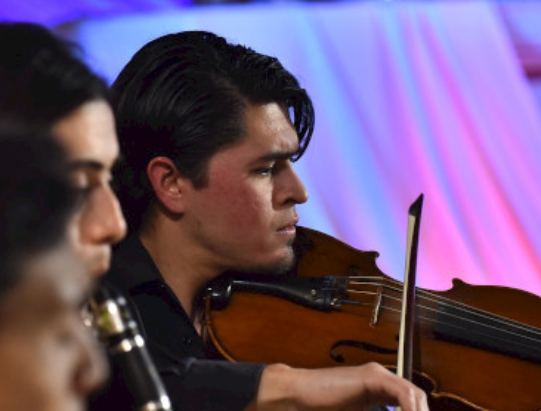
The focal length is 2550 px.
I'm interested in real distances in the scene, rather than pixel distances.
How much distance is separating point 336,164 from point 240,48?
2.64 metres

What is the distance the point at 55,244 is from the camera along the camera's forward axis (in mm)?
1912

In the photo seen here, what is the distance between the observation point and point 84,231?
2.75 m

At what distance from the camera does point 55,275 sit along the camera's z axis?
1.89 m

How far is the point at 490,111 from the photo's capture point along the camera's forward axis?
7157mm

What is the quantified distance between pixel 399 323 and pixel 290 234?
272 mm

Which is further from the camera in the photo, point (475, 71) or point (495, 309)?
point (475, 71)

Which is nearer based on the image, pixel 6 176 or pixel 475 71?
pixel 6 176

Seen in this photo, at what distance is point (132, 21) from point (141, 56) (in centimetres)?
235

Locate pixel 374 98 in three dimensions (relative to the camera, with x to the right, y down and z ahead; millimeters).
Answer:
(282, -290, 6909)

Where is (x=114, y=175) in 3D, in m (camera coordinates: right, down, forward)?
(-0.24, -0.05, 3.99)

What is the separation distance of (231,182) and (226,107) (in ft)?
0.40

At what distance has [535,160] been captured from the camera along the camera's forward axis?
719 centimetres

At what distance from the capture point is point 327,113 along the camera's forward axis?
22.3ft

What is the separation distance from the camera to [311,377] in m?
3.29

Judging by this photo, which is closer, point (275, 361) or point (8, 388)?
point (8, 388)

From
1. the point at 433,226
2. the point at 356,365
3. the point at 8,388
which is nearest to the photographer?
the point at 8,388

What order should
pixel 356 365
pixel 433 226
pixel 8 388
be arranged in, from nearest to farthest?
pixel 8 388 < pixel 356 365 < pixel 433 226

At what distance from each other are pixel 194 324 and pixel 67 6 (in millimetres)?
2754

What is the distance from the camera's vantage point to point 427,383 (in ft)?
12.6

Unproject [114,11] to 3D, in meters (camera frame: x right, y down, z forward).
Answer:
(-0.40, -0.50, 6.58)

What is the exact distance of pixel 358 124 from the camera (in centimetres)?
685

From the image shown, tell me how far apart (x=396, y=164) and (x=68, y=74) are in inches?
159
